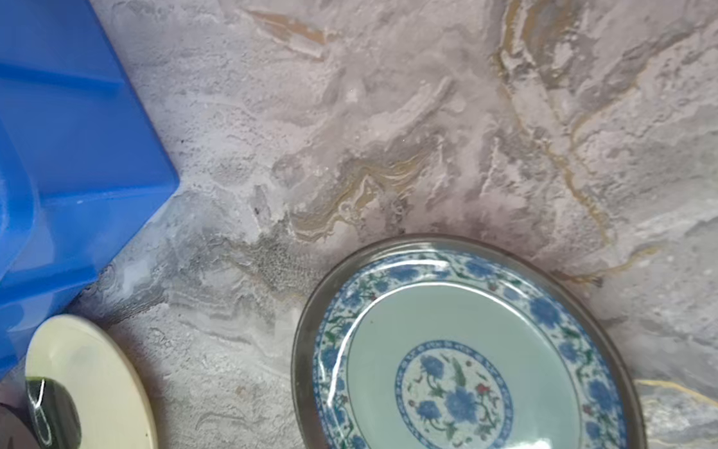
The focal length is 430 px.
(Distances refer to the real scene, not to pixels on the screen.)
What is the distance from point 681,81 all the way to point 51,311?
15.40 inches

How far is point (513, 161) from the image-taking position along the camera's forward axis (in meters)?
0.175

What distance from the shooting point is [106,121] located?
0.774ft

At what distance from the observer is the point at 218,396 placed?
27.2cm

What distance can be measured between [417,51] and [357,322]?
0.120m

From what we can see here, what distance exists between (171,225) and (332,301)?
12.6cm

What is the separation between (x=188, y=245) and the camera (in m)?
0.265

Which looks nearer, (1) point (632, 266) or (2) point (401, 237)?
(1) point (632, 266)

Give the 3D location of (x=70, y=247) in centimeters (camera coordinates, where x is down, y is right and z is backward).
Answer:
(1.2, -16.1, -23.8)

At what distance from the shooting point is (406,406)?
21.0cm

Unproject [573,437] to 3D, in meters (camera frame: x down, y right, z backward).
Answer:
(0.081, 0.087, -0.174)

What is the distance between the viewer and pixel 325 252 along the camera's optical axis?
0.222m

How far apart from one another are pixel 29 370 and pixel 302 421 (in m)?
0.269

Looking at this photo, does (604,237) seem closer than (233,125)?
Yes

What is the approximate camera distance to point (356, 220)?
0.691ft

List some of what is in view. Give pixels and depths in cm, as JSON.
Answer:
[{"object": "blue-patterned plate", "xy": [465, 402], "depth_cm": 19.6}, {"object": "countertop", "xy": [673, 61], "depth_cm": 14.8}]

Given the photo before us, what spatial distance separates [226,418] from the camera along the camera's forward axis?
27.1 centimetres

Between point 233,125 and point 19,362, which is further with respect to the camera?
point 19,362
